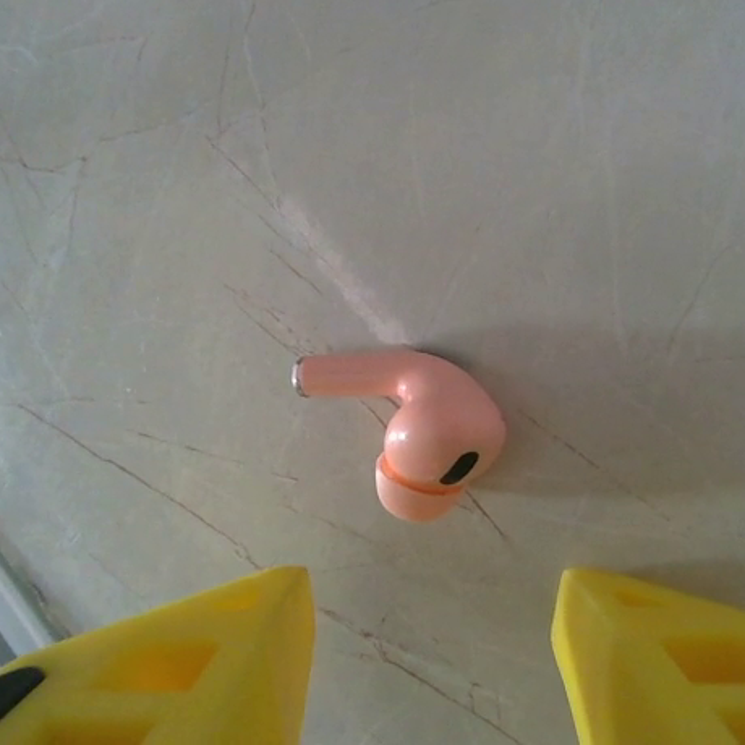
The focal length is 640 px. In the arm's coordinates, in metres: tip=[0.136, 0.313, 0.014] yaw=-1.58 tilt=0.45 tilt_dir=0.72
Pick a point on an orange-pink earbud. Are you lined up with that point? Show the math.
Orange-pink earbud: at (415, 426)
Going straight down, the gripper lands at: (447, 581)
Error right in the image ≈ -0.001 m
Error up in the image ≈ 0.027 m
Image right, in the arm's axes = (cos(yaw), sin(yaw)) = (cos(-1.58), sin(-1.58)) = (-0.009, -1.000)
Image up, in the arm's axes = (-sin(yaw), cos(yaw)) = (1.000, -0.009)
Move = error right × image right + error up × image up = -0.001 × (-0.009, -1.000) + 0.027 × (1.000, -0.009) = (0.027, 0.001) m
Target = tip + move = (0.136, 0.313) + (0.027, 0.001) = (0.163, 0.314) m
Length of the move = √(0.027² + 0.001²) = 0.027 m
Lined up (within 0.02 m)? 0.027 ≥ 0.02, so no
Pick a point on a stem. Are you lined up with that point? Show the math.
Stem: at (340, 374)
Going straight down, the gripper lands at: (447, 581)
Error right in the image ≈ -0.015 m
Error up in the image ≈ 0.032 m
Image right, in the arm's axes = (cos(yaw), sin(yaw)) = (cos(-1.58), sin(-1.58)) = (-0.009, -1.000)
Image up, in the arm's axes = (-sin(yaw), cos(yaw)) = (1.000, -0.009)
Move = error right × image right + error up × image up = -0.015 × (-0.009, -1.000) + 0.032 × (1.000, -0.009) = (0.032, 0.015) m
Target = tip + move = (0.136, 0.313) + (0.032, 0.015) = (0.168, 0.328) m
Length of the move = √(0.032² + 0.015²) = 0.035 m
Lined up (within 0.02 m)? 0.035 ≥ 0.02, so no
